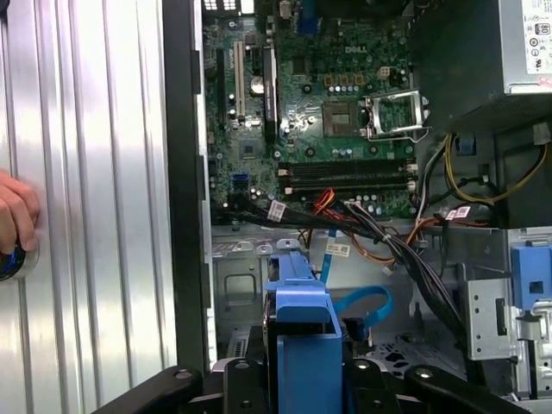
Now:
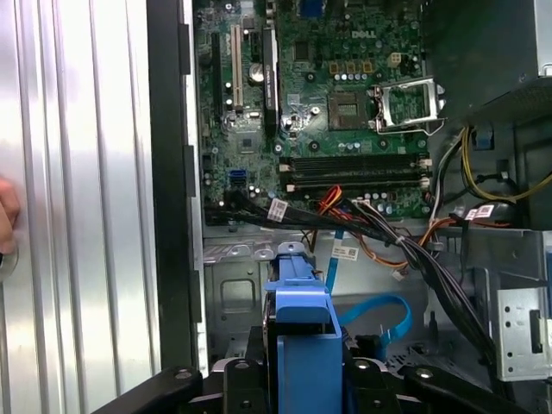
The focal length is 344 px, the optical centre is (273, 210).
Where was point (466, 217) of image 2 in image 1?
[446, 217]
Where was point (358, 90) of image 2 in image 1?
[350, 101]
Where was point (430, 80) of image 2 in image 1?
[416, 92]
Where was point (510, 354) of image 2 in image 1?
[478, 337]
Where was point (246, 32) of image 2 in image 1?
[247, 48]
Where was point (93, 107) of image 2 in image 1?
[107, 116]
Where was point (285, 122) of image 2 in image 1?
[283, 131]
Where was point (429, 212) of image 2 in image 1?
[416, 213]
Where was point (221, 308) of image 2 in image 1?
[225, 300]
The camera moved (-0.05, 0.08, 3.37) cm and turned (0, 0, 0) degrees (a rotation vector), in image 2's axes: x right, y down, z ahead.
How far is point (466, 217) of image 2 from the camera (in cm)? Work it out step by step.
Same point in image 1: (446, 217)
Lens distortion: small
Corrected for the turn = (446, 217) rotated by (0, 0, 0) degrees = (446, 217)
Disparity in x = 446 - 466 = -20 px
Pixels from centre = 446 - 273 = 173 px
Depth = (focal length * move right - pixels from centre * move ahead) / disparity = (344 * (-0.05) - 173 * 3.37) / (-20) = (-17.2 - 583.01) / (-20) = -600.21 / (-20) = 30.0 cm
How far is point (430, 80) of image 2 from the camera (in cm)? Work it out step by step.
Same point in image 1: (416, 92)
Lens distortion: small
Corrected for the turn = (416, 92) rotated by (0, 0, 0) degrees = (416, 92)
Disparity in x = 416 - 430 = -14 px
Pixels from centre = 416 - 273 = 143 px
Depth = (focal length * move right - pixels from centre * move ahead) / disparity = (344 * (-0.05) - 143 * 3.37) / (-14) = (-17.2 - 481.91) / (-14) = -499.11 / (-14) = 35.7 cm
